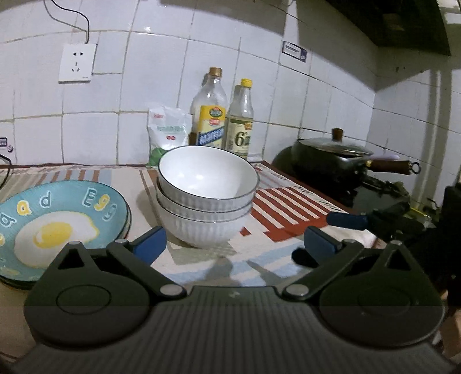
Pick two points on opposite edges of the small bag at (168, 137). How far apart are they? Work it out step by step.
Physical span ~ 9.9 cm
Edges: (148, 137), (188, 137)
Span in pixels = 188 - 148 = 40 px
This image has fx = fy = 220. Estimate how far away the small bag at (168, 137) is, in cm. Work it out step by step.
Distance = focal length * physical span / span in pixels = 220 * 9.9 / 40 = 54.5 cm
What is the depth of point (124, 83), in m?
0.429
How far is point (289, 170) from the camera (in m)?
0.677
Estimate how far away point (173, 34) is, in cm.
43.3
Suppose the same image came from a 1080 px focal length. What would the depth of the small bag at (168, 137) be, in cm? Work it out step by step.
Distance = focal length * physical span / span in pixels = 1080 * 9.9 / 40 = 267.3 cm
